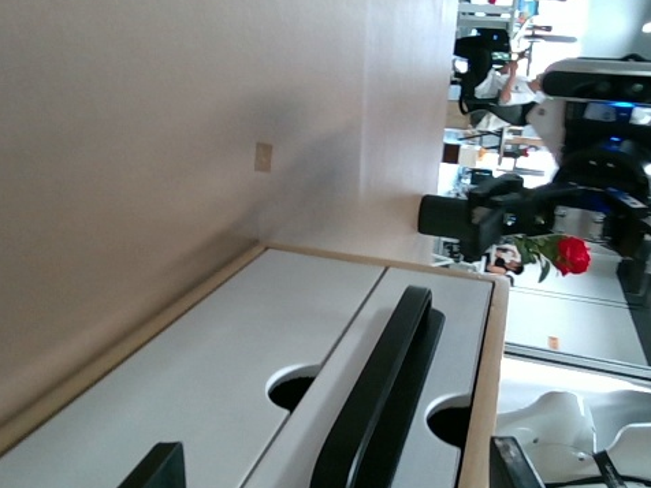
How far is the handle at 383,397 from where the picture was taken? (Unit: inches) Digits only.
8.7
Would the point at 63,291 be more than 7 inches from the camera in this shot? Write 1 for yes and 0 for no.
1
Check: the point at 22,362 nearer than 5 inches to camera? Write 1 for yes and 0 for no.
0
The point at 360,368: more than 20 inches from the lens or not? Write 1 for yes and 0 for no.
0
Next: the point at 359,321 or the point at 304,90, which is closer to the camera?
point at 359,321
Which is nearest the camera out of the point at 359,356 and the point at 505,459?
point at 505,459
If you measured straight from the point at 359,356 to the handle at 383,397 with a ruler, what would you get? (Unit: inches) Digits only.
2.9
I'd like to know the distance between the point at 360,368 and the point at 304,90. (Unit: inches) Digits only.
11.9
